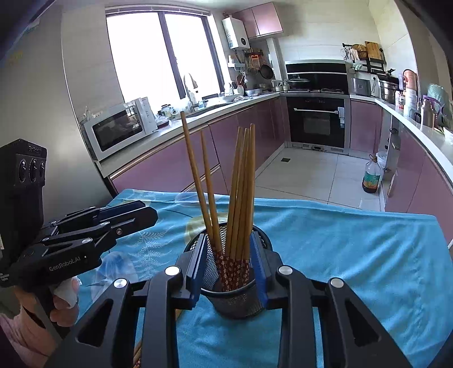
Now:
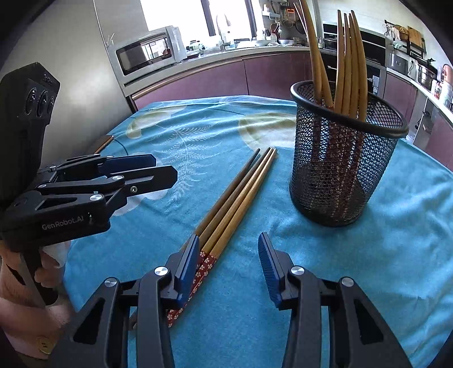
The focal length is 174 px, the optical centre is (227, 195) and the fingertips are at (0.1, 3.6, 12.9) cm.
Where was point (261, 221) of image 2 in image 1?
[191, 315]
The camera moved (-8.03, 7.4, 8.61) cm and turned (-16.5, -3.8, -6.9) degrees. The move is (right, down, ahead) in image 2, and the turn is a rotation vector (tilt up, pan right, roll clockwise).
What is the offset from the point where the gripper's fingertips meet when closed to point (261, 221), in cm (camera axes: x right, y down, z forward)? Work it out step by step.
Match in image 1: (191, 315)
Lens distortion: too large to triangulate
Depth ~ 14.8 cm
Right of the camera = (x - centre x) * depth / focal length = (261 - 227) * 14.8 / 174 = 2.9 cm
Down from the camera = (y - centre y) * depth / focal length = (221 - 195) * 14.8 / 174 = 2.2 cm
From the fingertips = (right, down, depth) - fingertips = (2.9, 2.2, 14.8) - (0.1, 3.6, 12.9) = (2.8, -1.4, 1.9) cm
Between the fingers? no
